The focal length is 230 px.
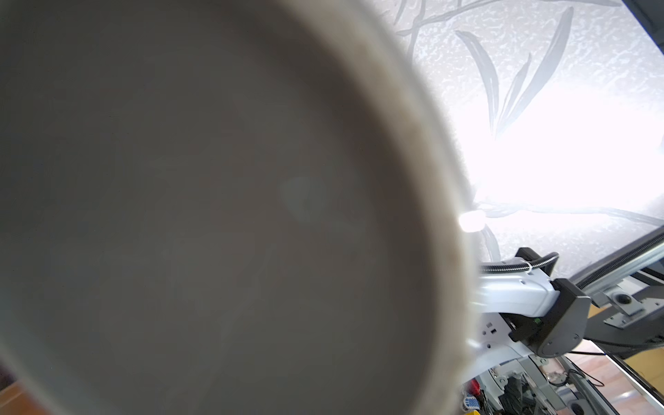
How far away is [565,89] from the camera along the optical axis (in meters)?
0.567

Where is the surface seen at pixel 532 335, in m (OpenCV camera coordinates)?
(0.289, 0.172, 0.333)

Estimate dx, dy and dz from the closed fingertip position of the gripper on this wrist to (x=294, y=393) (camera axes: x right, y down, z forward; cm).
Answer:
(-1.9, 4.4, 3.2)

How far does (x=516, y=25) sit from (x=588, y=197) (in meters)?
0.450

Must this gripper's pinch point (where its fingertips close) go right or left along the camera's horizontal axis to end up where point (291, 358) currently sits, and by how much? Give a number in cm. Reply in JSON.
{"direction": "left", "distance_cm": 2.2}

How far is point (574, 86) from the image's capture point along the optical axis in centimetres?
56.3

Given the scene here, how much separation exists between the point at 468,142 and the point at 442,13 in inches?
12.18

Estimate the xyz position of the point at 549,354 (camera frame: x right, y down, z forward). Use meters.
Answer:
(0.314, 0.198, 0.333)

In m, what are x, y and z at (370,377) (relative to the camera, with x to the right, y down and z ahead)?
(0.023, 0.092, 0.135)

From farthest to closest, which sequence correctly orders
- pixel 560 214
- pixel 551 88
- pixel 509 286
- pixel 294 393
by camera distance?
pixel 560 214 > pixel 551 88 > pixel 509 286 > pixel 294 393

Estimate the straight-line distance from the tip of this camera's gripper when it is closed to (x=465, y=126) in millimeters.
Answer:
695

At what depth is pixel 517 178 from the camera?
0.631 m

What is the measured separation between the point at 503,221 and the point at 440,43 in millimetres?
484

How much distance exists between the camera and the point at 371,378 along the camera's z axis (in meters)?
0.134

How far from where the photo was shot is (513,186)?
0.638 meters

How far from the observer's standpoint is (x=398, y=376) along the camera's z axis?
0.219ft

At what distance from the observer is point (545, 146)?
602 millimetres

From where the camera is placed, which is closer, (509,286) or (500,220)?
(509,286)

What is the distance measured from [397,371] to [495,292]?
1.014 feet

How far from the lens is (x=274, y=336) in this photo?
140 mm

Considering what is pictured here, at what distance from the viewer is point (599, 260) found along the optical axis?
636 mm

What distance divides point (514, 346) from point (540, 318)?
0.068 m

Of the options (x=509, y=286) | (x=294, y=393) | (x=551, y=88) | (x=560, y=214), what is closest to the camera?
(x=294, y=393)

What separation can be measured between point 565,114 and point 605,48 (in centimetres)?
14.1

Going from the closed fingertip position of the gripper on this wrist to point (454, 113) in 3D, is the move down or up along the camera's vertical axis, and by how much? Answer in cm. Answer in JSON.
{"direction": "up", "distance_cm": 28.5}

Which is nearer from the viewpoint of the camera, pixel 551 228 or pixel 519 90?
pixel 519 90

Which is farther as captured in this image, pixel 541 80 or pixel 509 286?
pixel 541 80
